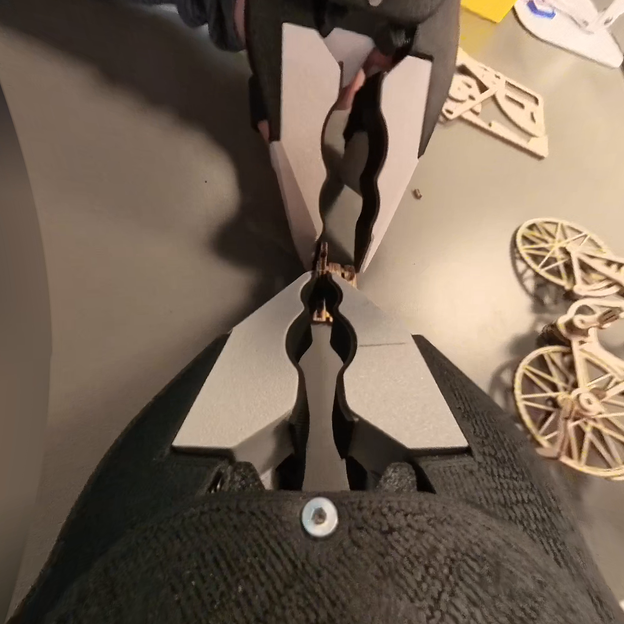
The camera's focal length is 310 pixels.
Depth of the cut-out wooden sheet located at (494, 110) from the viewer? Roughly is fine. 0.27 m
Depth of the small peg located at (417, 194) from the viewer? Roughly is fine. 0.21 m
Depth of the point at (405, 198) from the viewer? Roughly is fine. 0.21 m
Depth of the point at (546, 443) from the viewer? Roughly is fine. 0.15 m
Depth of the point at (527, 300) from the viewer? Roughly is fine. 0.20 m
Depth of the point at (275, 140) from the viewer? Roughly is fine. 0.13 m
